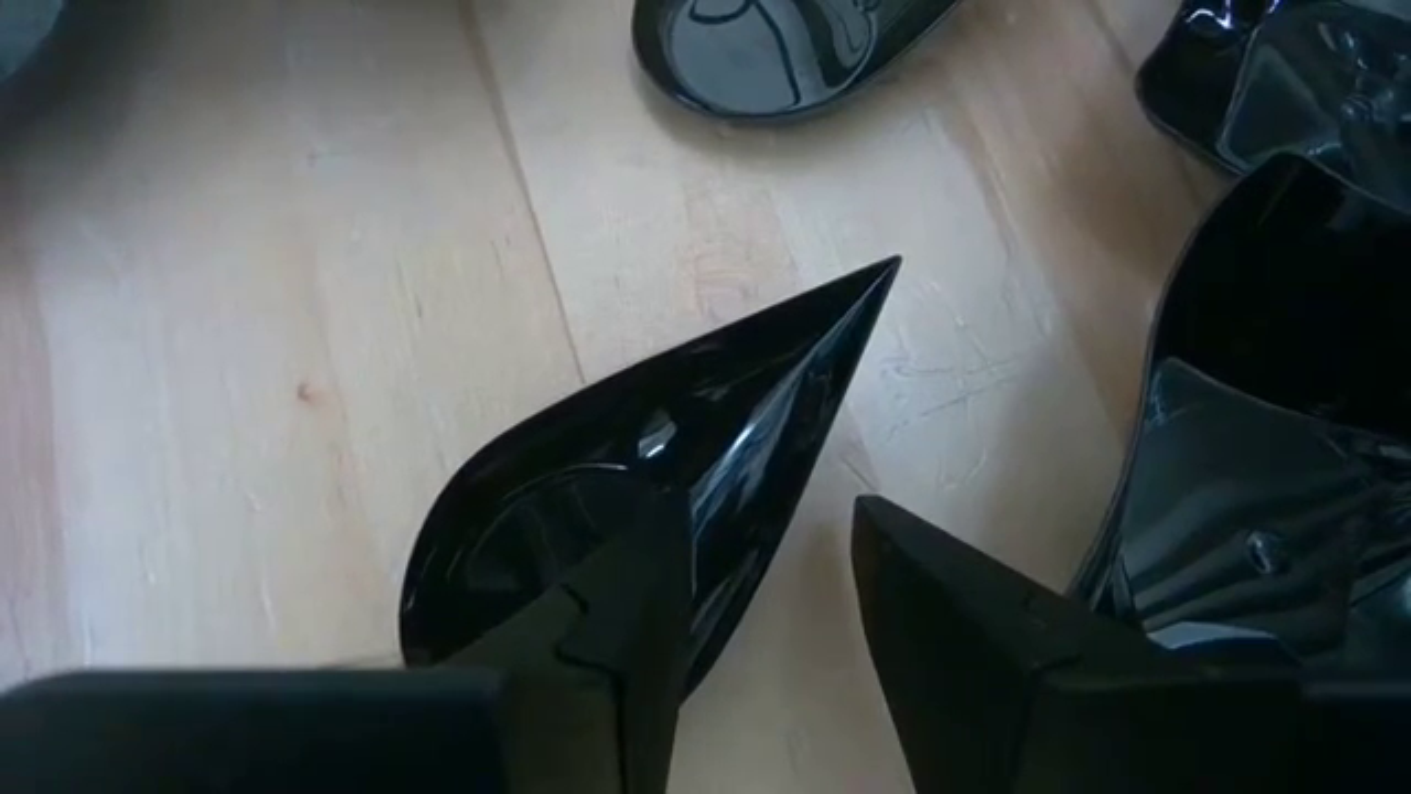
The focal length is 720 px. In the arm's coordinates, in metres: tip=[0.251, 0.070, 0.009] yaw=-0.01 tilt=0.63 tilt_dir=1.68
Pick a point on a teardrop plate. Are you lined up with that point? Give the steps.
Teardrop plate: at (739, 402)
Spot straight below the gripper: (775, 523)
Error right in the picture ≈ -0.005 m
Error up in the picture ≈ 0.018 m
Picture right, in the arm's axes = (cos(yaw), sin(yaw)) = (cos(-0.01), sin(-0.01)) = (1.000, -0.010)
Picture up, in the arm's axes = (-sin(yaw), cos(yaw)) = (0.010, 1.000)
Move = error right × picture right + error up × picture up = -0.005 × (1.000, -0.010) + 0.018 × (0.010, 1.000) = (-0.005, 0.018) m
New position = tip + move = (0.251, 0.070) + (-0.005, 0.018) = (0.246, 0.088) m
Distance to move = √((-0.005)² + 0.018²) = 0.019 m
Lined up (within 0.02 m)? 0.019 < 0.02, so yes
